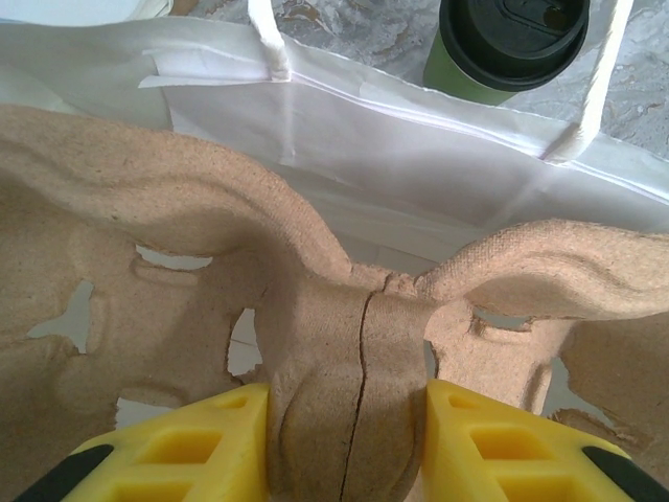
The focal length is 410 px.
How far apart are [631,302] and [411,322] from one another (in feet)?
0.15

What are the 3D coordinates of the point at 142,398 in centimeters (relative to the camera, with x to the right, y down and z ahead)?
(-5.0, 3.8, 10.4)

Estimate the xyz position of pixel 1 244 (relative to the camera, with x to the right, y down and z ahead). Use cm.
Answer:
(-7.2, -0.2, 8.6)

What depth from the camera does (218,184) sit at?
73mm

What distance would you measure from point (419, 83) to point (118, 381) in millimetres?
329

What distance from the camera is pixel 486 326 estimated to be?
3.99 inches

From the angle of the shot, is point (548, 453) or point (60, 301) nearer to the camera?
point (548, 453)

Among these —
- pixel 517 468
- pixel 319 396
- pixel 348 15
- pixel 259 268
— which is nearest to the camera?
pixel 517 468

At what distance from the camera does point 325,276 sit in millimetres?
76

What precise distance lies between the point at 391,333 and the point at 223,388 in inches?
1.84

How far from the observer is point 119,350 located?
0.10 metres

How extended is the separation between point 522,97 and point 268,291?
1.127 feet

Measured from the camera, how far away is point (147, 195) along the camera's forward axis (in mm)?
74

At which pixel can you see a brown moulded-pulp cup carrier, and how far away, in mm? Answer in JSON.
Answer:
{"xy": [345, 314], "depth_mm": 81}

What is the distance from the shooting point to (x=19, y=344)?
3.74 inches

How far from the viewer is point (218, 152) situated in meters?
0.07

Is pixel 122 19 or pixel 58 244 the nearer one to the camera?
pixel 58 244

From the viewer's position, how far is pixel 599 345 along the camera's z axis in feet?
0.39
